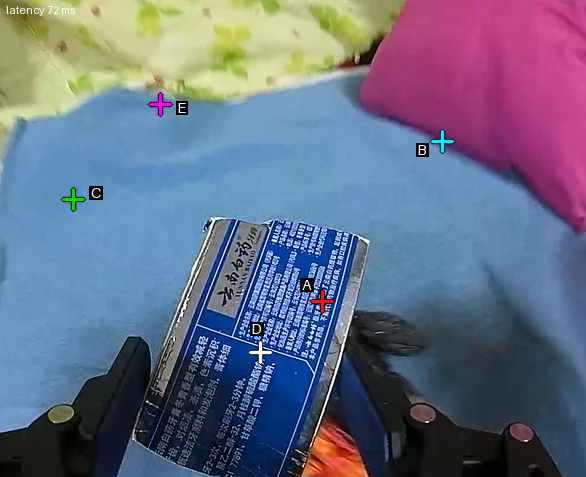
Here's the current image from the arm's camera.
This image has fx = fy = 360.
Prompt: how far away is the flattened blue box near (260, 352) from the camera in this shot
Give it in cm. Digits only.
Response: 10.0

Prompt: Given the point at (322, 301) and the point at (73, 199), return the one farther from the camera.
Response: point at (73, 199)

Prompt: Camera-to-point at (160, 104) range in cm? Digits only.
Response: 50.3

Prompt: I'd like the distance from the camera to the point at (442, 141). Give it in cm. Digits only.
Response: 43.5

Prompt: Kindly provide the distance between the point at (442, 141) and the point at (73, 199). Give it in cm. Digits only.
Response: 48.6

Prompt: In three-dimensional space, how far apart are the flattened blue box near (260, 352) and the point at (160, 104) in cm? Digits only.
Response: 50.6

